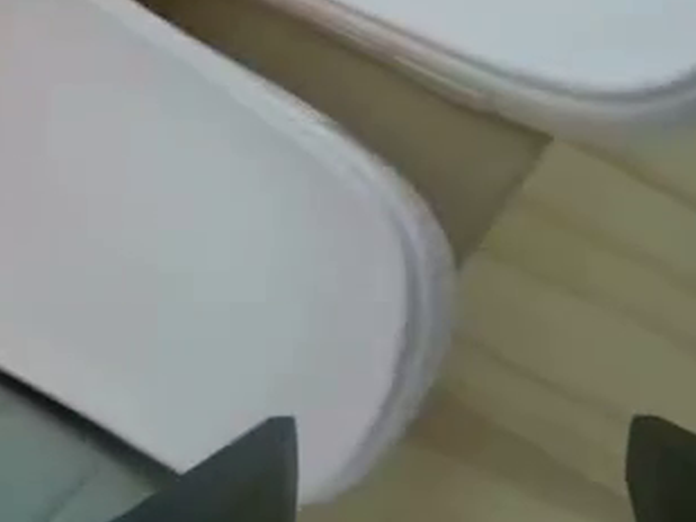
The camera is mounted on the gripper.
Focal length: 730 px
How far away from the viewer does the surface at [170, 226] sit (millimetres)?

Somewhere near 146 mm.

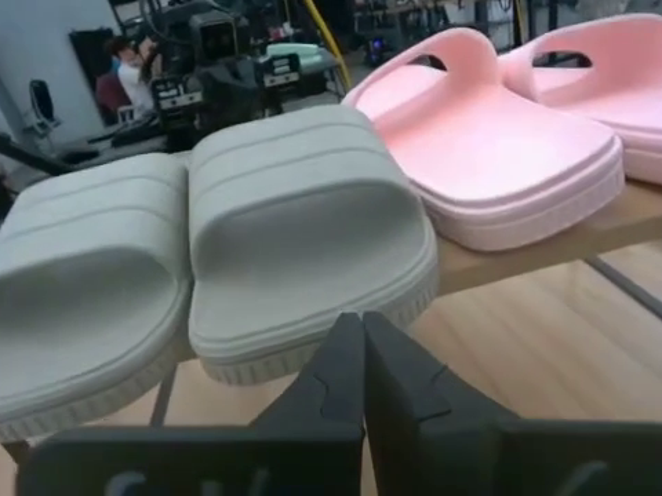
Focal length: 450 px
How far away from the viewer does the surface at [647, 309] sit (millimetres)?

Somewhere near 347 mm.

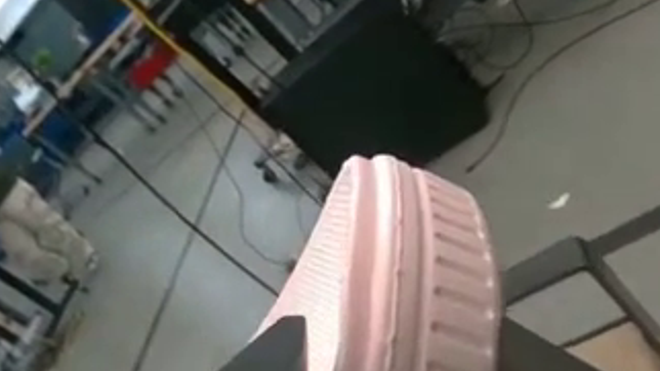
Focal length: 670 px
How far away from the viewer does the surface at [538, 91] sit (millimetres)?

Somewhere near 2318 mm.

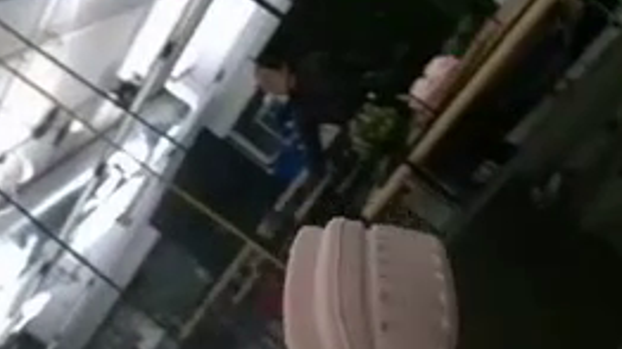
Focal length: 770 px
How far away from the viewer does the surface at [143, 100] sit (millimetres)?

Somewhere near 4587 mm.

